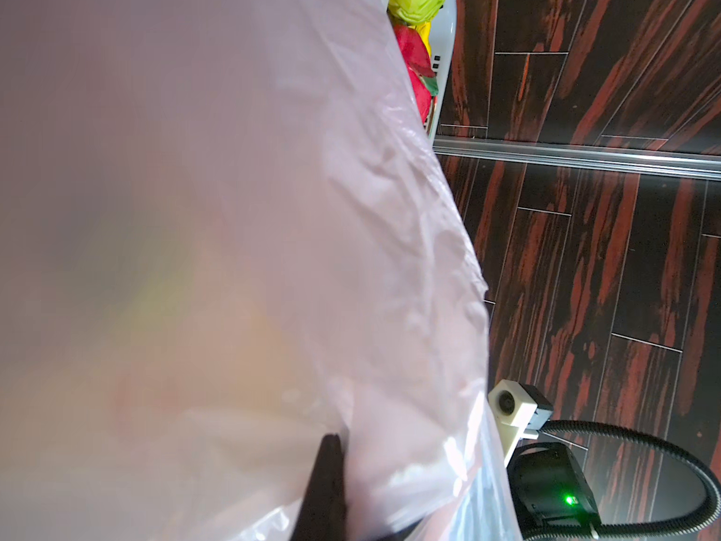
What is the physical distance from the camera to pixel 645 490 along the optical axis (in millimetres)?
629

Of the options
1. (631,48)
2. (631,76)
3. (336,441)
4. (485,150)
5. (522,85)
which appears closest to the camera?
(336,441)

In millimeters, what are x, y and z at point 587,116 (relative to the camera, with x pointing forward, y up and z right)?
(648, 280, 438)

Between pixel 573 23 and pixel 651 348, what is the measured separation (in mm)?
579

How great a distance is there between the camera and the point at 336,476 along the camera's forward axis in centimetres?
6.9

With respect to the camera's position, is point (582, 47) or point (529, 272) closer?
point (582, 47)

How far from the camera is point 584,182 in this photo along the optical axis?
2.479 ft

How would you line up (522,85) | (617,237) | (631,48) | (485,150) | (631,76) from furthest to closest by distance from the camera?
1. (485,150)
2. (617,237)
3. (522,85)
4. (631,76)
5. (631,48)

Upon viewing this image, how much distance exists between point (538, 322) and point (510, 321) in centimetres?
5.5

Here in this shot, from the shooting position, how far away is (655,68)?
0.513 m

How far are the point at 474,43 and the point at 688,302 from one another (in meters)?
0.623

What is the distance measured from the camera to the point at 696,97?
1.792 ft

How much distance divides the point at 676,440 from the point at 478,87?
729 millimetres

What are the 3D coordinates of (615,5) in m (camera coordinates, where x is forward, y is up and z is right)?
(0.440, 0.326, 0.332)

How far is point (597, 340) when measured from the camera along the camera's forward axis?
69.3 centimetres

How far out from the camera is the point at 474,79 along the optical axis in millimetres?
632

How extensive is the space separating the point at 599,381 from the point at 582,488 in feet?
1.445

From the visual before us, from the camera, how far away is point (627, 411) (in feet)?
2.156

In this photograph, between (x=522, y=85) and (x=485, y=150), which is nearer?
(x=522, y=85)

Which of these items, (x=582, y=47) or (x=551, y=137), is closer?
(x=582, y=47)

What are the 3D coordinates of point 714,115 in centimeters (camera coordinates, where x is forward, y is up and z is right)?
(57.3, 24.5, 59.2)

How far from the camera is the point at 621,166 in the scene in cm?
73.1

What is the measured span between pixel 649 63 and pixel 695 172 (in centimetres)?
32.2
